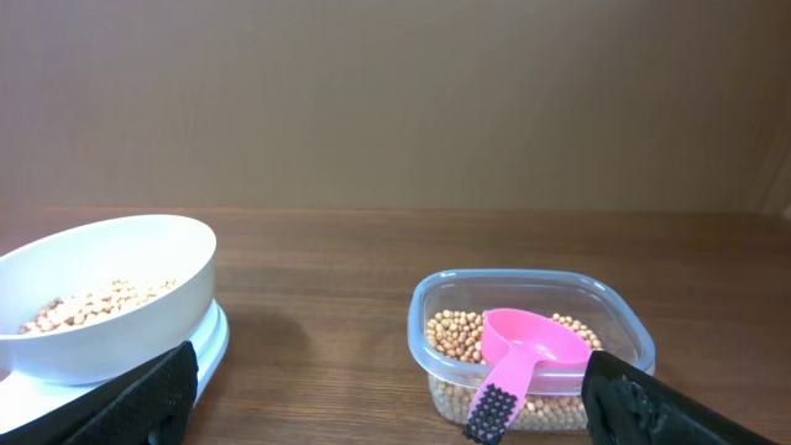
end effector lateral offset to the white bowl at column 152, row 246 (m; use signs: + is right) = -0.23
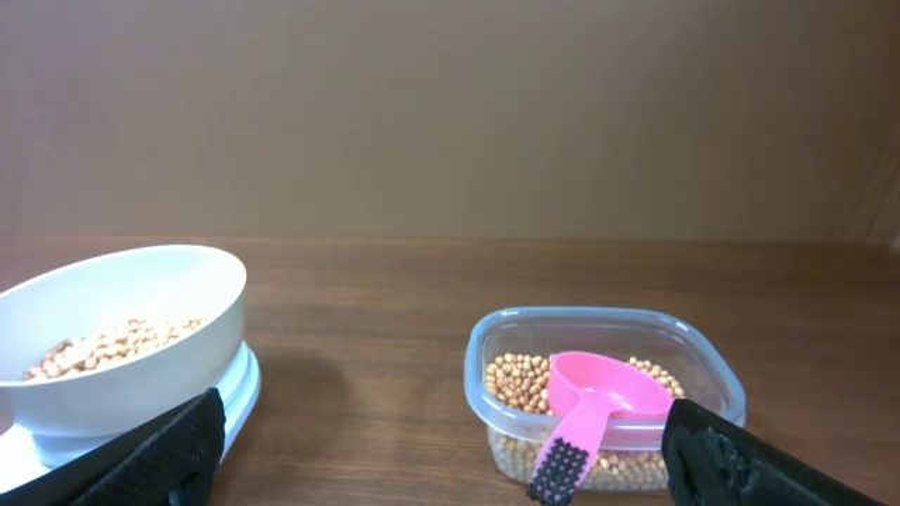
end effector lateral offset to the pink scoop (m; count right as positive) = 0.12
